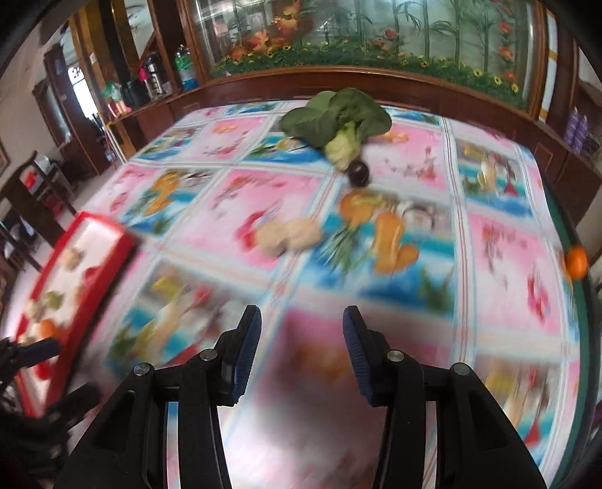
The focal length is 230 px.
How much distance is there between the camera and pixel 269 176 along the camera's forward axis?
0.260 metres

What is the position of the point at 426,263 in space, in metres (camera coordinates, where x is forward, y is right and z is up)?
(0.168, 0.104, -0.010)

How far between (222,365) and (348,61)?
46.27 inches

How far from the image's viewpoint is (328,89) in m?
0.884

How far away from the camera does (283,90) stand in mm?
956

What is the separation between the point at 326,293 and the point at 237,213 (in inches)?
4.92

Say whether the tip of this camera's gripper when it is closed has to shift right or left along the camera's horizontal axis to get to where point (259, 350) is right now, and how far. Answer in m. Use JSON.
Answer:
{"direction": "left", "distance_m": 0.028}

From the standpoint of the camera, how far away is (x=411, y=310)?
0.147 meters

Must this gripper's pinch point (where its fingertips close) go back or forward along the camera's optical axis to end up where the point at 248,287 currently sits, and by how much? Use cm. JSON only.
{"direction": "forward", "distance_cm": 4.5}

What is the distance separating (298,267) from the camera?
0.181 metres

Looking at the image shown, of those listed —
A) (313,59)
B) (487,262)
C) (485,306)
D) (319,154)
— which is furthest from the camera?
(313,59)

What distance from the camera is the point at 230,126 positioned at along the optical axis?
0.367 m

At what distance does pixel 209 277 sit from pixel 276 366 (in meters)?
0.095

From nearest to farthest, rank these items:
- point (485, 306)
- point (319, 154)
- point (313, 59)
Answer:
point (485, 306)
point (319, 154)
point (313, 59)

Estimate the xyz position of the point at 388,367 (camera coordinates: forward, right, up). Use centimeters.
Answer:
(7.0, 3.2, -4.1)

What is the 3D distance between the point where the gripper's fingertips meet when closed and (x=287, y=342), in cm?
3.1

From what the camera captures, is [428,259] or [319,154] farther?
[319,154]

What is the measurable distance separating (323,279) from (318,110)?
8.24 inches

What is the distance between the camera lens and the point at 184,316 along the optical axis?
0.166 meters

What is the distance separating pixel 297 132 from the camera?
0.274 m

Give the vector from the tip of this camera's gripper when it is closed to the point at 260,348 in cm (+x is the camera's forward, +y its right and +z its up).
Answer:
(1.6, -2.7, -2.9)

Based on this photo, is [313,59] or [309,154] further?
[313,59]

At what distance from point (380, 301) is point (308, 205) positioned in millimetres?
115

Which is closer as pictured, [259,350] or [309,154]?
[259,350]

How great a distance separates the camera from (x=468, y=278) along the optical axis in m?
0.154

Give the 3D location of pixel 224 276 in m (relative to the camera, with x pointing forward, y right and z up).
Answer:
(0.184, -0.062, -0.021)

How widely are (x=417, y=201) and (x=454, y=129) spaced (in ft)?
0.612
